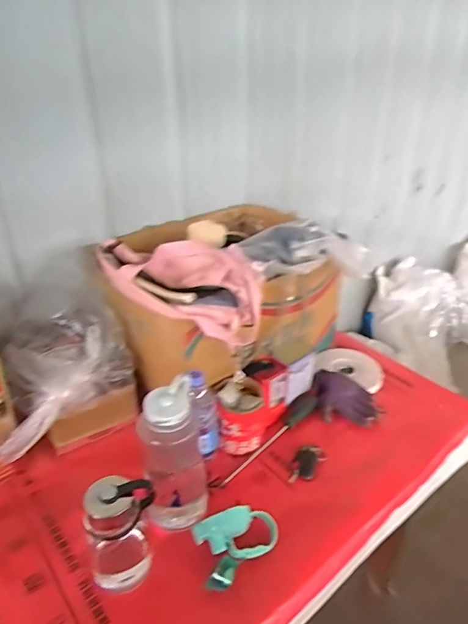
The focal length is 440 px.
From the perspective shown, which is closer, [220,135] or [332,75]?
[220,135]

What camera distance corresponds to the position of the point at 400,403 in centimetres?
100.4

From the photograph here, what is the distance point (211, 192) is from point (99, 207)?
0.320 metres

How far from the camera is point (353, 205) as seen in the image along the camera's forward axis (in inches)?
67.48

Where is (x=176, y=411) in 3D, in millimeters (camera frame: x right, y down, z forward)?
(-85, 147, 654)

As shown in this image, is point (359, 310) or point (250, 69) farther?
point (359, 310)

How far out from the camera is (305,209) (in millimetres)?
1566

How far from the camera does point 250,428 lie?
85.5 centimetres

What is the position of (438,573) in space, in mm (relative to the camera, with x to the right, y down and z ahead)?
(817, 1044, 1765)

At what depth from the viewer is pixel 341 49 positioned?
1346mm

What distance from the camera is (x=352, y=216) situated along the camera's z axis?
68.74 inches

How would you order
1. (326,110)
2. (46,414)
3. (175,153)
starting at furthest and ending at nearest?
(326,110) → (175,153) → (46,414)

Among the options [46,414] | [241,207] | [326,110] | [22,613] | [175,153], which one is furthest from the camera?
[326,110]

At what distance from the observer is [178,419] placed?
65.4cm

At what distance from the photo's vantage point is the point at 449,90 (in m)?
1.842

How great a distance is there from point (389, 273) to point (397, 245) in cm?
18.3

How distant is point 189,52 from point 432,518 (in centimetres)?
193.6

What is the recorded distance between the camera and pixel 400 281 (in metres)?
2.088

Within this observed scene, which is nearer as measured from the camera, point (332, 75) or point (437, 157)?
point (332, 75)

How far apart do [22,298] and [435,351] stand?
177.5 centimetres

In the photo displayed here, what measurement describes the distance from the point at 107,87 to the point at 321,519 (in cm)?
87.0

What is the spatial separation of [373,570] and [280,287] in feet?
3.519

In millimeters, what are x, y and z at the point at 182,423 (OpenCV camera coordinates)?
(-76, 167, 660)
